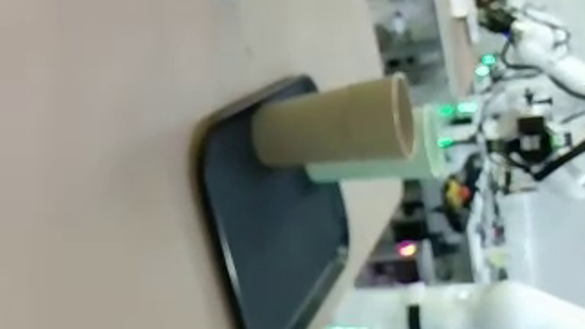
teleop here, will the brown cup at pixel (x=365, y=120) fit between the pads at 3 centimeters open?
no
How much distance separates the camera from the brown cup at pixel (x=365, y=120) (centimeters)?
Around 63.0 centimeters.
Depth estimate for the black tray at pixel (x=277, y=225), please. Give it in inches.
Somewhere near 28.4 inches.
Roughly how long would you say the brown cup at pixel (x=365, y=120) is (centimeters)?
About 17.0 centimeters.
